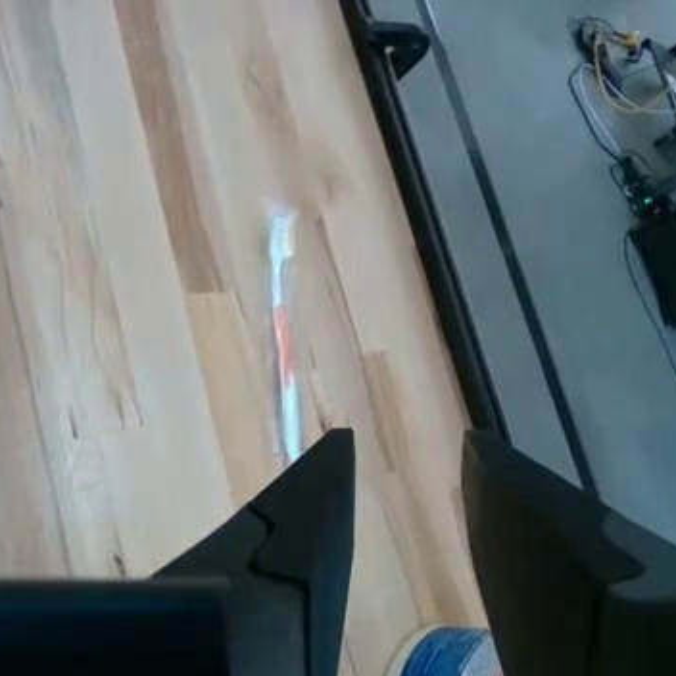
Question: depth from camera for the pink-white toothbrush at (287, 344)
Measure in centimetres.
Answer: Depth: 43.3 centimeters.

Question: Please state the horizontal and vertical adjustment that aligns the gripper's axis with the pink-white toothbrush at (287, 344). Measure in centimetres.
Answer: It's 5.4 centimeters to the left and 9.5 centimeters down.

